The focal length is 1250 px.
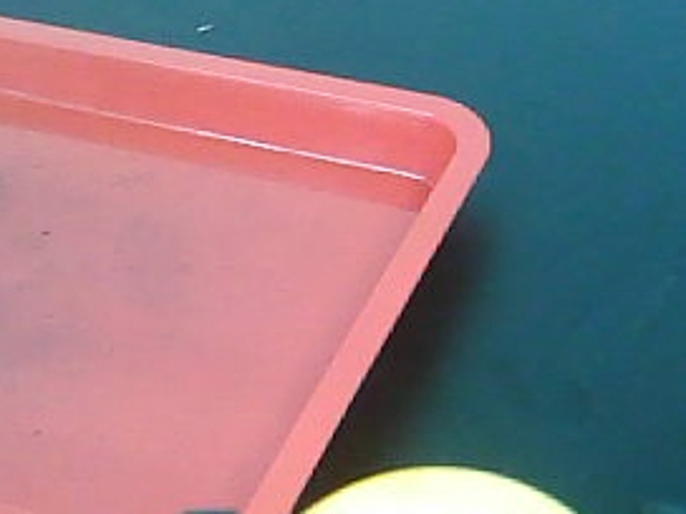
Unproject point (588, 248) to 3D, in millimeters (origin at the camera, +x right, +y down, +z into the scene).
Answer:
(102, -4, 514)

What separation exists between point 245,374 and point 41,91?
0.223m

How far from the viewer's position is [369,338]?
0.442 m

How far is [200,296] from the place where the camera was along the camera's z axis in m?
0.513

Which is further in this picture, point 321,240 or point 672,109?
point 672,109

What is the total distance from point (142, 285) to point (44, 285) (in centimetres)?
4.1

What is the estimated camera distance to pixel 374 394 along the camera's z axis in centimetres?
46.7

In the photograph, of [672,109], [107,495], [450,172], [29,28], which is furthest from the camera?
[29,28]

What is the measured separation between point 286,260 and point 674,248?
0.529 feet

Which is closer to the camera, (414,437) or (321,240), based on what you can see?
(414,437)

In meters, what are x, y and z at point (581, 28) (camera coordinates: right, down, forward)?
(0.123, -0.118, 0.640)

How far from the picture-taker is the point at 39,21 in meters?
0.695

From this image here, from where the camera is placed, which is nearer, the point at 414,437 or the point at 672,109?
the point at 414,437

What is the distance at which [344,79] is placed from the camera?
0.624m

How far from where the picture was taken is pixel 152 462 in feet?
1.481

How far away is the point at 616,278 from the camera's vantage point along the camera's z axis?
0.499 meters

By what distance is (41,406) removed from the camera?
1.566ft

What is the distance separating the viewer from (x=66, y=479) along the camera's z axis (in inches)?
17.74

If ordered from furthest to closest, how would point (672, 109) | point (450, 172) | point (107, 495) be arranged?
point (672, 109) → point (450, 172) → point (107, 495)

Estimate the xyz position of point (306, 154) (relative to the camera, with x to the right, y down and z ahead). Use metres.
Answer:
(-0.016, -0.047, 0.576)

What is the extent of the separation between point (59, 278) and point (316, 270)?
0.107 metres

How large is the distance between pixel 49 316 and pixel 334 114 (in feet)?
0.499

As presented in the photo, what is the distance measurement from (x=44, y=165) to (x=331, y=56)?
0.153m
